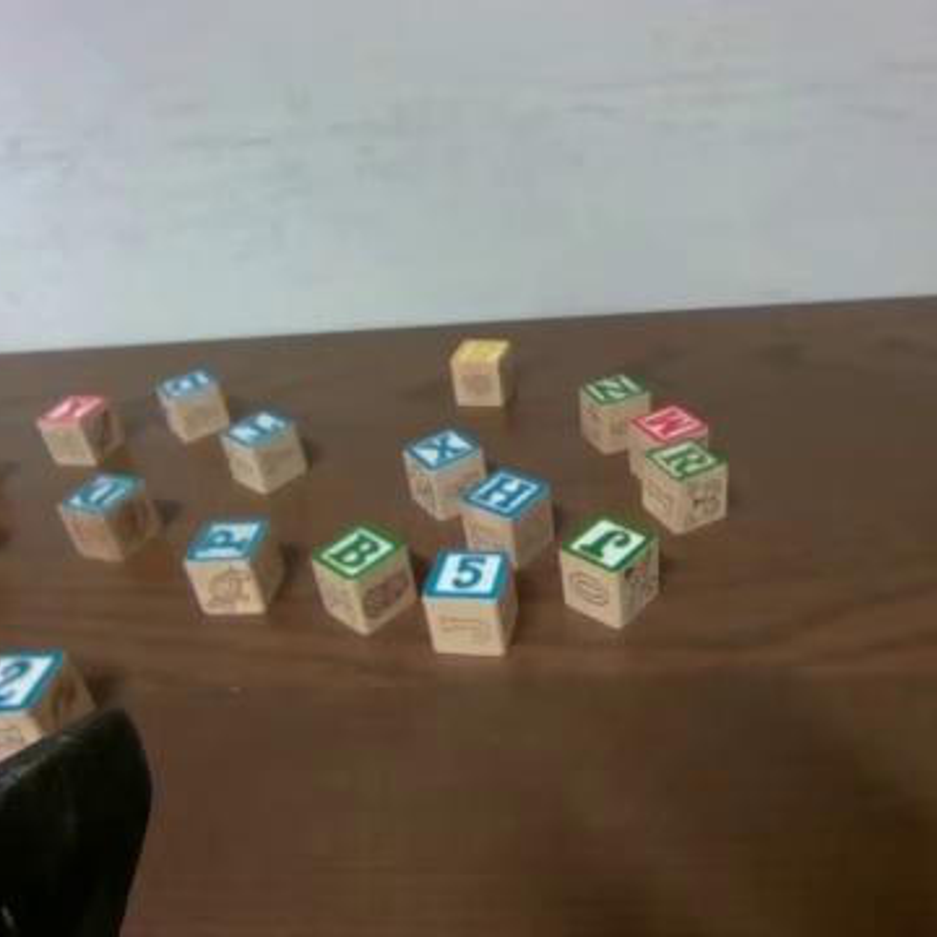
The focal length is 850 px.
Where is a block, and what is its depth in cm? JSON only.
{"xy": [610, 555], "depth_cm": 33.7}
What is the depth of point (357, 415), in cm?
51.8
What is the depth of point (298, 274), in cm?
60.6
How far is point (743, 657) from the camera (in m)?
0.326
